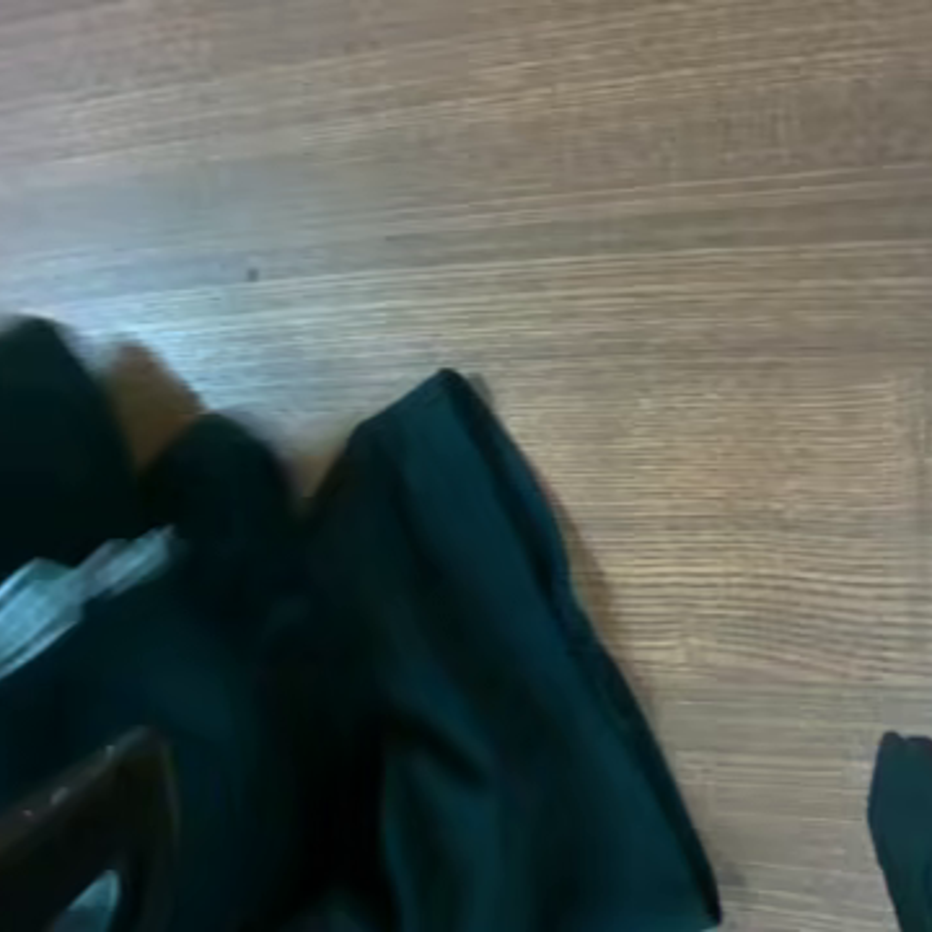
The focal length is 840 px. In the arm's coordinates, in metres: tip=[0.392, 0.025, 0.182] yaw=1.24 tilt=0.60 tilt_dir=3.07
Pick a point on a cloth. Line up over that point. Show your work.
Cloth: pixel (348, 645)
Spot straight below the gripper: (646, 651)
Gap right in the image ≈ -0.107 m
Gap up in the image ≈ -0.001 m
Image right, in the arm's axes = (cos(yaw), sin(yaw)) = (cos(1.24), sin(1.24)) = (0.325, 0.946)
Image up, in the arm's axes = (-sin(yaw), cos(yaw)) = (-0.946, 0.325)
Move = gap right × image right + gap up × image up = -0.107 × (0.325, 0.946) + (-0.001) × (-0.946, 0.325) = (-0.034, -0.102) m
Target = tip + move = (0.392, 0.025) + (-0.034, -0.102) = (0.358, -0.077) m
Length of the move = √((-0.034)² + (-0.102)²) = 0.108 m
Lined up already (within 0.02 m)? 0.108 ≥ 0.02, so no
